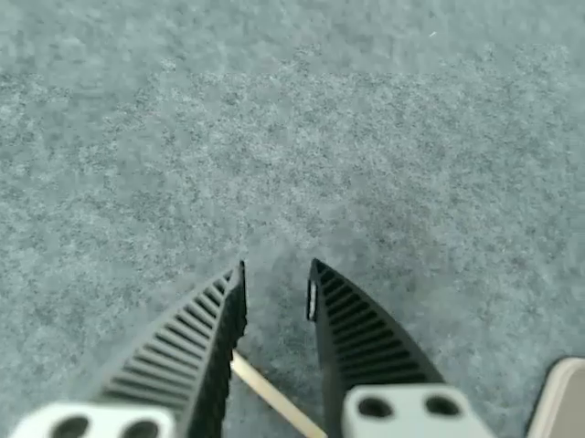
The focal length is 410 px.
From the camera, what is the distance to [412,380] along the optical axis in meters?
0.080

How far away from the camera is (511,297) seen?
0.198 meters

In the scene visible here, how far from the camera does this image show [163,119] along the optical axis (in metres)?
0.196

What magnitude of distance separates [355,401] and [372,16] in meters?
0.229

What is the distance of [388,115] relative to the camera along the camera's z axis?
8.67 inches

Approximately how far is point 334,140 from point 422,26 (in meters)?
0.101

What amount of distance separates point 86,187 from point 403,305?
14.9cm

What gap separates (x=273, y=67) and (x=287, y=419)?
0.168 metres

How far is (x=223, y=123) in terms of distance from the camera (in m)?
0.201

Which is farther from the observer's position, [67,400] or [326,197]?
[326,197]

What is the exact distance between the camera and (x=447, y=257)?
0.652 feet

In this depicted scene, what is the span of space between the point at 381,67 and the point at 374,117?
33 millimetres

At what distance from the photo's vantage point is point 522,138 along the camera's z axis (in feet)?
0.761

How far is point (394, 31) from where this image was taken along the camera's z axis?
241 millimetres

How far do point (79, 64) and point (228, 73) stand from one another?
70 mm

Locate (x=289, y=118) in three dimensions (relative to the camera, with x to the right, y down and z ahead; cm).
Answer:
(-0.1, -5.2, 20.8)

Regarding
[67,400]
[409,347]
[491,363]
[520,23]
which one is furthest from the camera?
[520,23]

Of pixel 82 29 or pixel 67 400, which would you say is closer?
pixel 67 400

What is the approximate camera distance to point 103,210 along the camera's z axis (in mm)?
177

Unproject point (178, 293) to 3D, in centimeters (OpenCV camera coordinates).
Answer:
(-4.7, 3.0, 17.1)

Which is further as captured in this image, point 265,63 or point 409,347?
point 265,63

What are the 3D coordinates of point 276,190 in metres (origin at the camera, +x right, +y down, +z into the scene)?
(-0.007, -0.014, 0.194)

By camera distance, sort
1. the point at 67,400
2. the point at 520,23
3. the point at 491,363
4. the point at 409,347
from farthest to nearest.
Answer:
1. the point at 520,23
2. the point at 491,363
3. the point at 67,400
4. the point at 409,347
